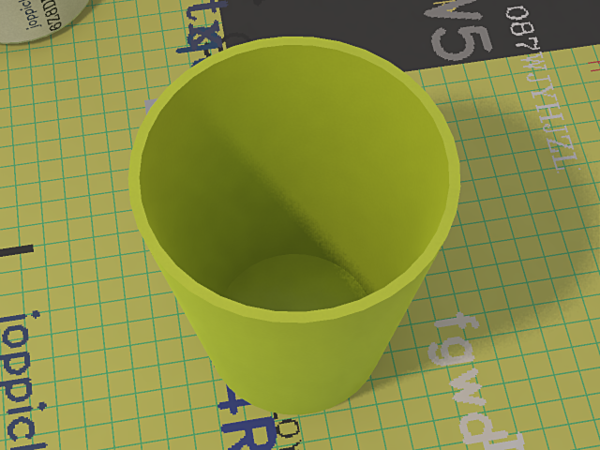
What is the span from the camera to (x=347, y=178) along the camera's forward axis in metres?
0.372

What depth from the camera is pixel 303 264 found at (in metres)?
0.414

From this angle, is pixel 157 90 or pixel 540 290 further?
pixel 157 90

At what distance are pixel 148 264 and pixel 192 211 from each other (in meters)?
0.065

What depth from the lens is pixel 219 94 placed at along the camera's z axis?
1.100 ft

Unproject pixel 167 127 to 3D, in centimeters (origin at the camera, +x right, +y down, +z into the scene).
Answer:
(-3.7, -2.7, 32.4)

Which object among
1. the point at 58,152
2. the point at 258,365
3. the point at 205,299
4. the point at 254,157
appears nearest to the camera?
the point at 205,299

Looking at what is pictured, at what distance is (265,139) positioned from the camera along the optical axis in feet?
1.183

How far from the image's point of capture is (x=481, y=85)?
0.455m

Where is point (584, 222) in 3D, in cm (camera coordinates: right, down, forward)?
(10.6, -0.1, 42.7)

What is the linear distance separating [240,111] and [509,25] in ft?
0.552

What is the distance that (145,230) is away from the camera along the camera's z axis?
0.983 feet

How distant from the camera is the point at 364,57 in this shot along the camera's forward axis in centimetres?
32.6

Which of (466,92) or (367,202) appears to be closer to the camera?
(367,202)

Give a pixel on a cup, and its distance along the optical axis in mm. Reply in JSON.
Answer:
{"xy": [294, 211], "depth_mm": 394}

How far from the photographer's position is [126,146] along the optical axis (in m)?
0.442

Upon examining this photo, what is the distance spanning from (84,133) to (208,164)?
0.107 meters

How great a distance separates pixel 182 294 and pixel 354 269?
11.4cm
